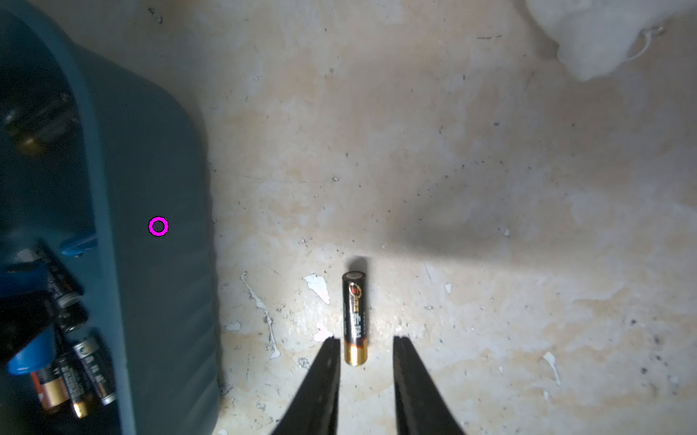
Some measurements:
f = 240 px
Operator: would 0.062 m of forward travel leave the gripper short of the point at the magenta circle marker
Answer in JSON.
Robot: {"result": false}
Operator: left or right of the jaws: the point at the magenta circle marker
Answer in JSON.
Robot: {"result": "left"}
